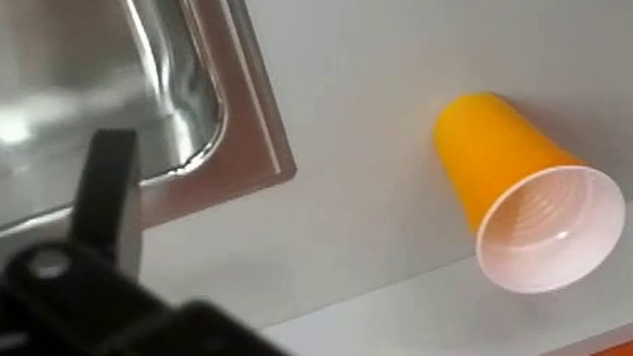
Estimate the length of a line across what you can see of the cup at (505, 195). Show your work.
Real span ≈ 12.7 cm
Edges: (434, 143), (599, 264)
Span in the image = √((599 − 434)² + (264 − 143)²) = 205 px
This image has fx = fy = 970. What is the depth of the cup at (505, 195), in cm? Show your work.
Depth = focal length × real span ÷ span in the image = 970 × 12.7 ÷ 205 = 60.1 cm
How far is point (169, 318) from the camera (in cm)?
9.8
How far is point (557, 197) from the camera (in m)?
0.605
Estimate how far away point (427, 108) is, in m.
0.667
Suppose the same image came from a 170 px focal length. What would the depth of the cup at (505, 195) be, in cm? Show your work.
Depth = focal length × real span ÷ span in the image = 170 × 12.7 ÷ 205 = 10.5 cm
